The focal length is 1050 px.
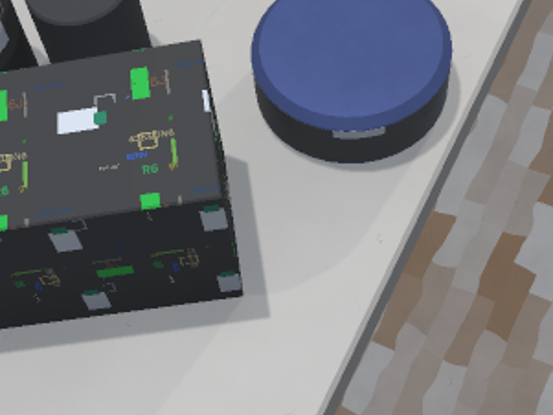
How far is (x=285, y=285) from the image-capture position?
1.451 ft

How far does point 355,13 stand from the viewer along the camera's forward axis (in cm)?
46.2

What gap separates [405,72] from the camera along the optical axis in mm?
446

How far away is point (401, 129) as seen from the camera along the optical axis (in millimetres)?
447
